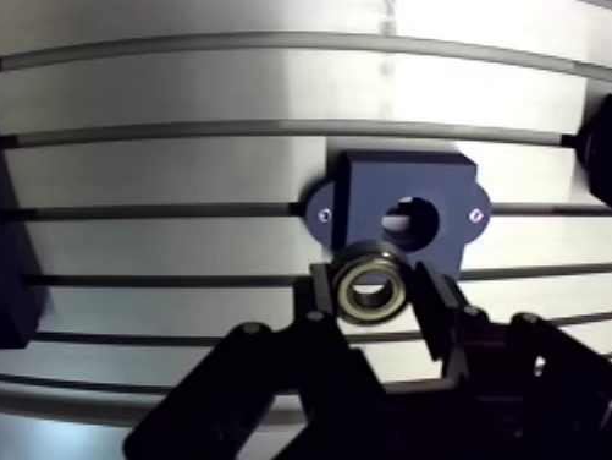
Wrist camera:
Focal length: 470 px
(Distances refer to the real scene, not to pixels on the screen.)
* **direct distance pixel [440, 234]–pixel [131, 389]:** 26 centimetres
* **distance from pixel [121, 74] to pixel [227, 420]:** 21 centimetres
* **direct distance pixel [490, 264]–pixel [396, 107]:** 13 centimetres
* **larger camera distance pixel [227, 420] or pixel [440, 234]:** pixel [440, 234]
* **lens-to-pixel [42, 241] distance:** 28 centimetres
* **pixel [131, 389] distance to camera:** 34 centimetres
